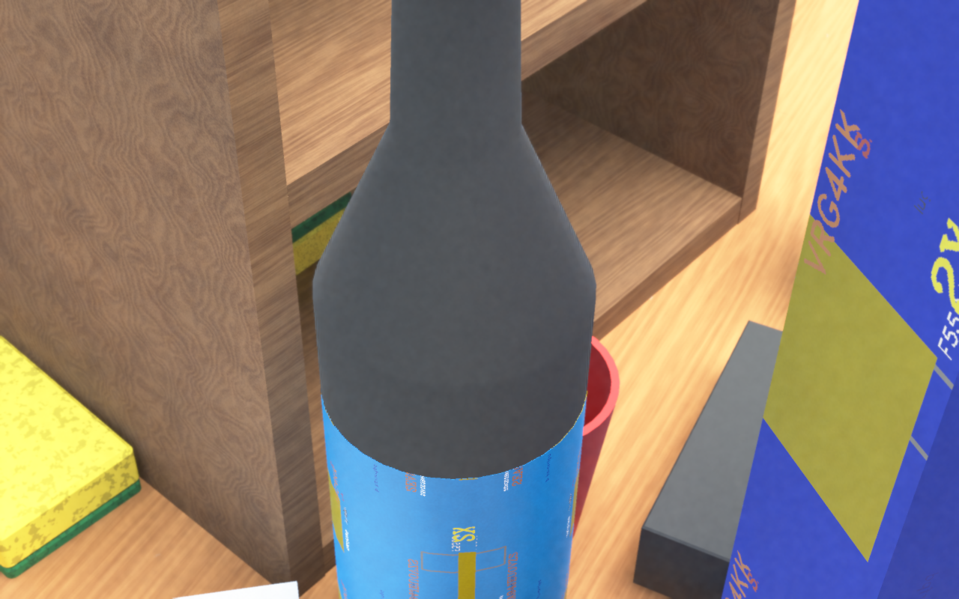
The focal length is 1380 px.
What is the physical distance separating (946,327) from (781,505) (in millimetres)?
99

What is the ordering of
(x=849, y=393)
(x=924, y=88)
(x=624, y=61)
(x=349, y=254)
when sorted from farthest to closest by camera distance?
1. (x=624, y=61)
2. (x=349, y=254)
3. (x=849, y=393)
4. (x=924, y=88)

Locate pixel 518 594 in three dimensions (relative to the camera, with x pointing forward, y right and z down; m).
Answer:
(0.410, 0.011, 0.088)

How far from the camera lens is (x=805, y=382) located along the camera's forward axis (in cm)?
32.9

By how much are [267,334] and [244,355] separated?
0.016 m

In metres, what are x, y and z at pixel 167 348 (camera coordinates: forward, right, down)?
(0.473, -0.107, 0.017)

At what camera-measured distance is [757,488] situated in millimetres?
368

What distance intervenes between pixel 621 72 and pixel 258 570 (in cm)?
31.0

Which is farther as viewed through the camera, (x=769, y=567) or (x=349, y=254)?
(x=769, y=567)

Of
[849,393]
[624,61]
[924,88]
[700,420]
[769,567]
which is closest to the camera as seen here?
[924,88]

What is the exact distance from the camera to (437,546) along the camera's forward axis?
0.386 metres

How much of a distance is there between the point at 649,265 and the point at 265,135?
0.954ft

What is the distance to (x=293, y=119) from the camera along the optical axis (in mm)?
422

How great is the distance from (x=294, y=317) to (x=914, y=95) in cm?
22.3

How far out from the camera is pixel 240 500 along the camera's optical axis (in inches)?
19.64

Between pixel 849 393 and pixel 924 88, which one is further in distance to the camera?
pixel 849 393

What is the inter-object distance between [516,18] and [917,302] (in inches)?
4.19

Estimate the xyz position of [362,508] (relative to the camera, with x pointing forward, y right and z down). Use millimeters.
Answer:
(390, -33, 59)

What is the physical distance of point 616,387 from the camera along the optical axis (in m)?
0.490

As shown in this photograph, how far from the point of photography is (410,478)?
1.208 ft

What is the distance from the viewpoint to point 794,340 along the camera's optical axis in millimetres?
329

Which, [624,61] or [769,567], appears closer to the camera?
[769,567]

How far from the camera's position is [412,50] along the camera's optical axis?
307 mm
